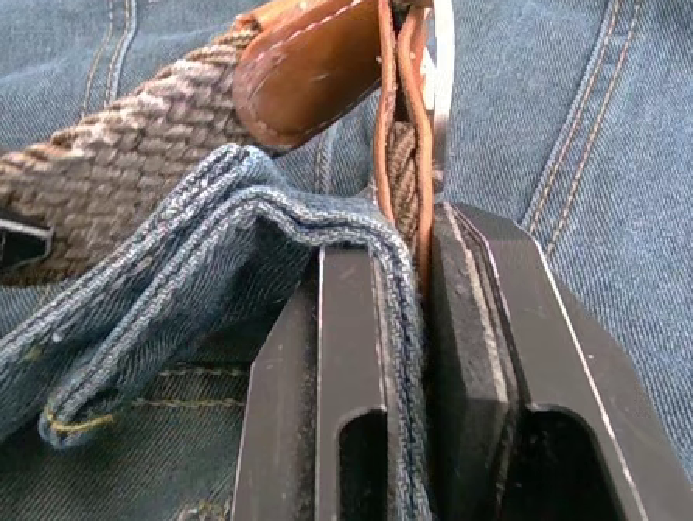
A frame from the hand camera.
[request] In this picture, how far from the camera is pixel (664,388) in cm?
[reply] 9.3 centimeters from the camera.
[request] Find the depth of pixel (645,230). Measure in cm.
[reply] Somewhere near 10.6 centimeters.
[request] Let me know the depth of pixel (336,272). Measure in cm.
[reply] The camera is 7.0 centimeters from pixel (336,272).
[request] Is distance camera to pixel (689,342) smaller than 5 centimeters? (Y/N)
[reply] N.
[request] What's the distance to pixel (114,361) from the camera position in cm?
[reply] It's about 8.9 centimeters away.
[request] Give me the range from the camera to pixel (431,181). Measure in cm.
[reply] I'd estimate 8.0 centimeters.
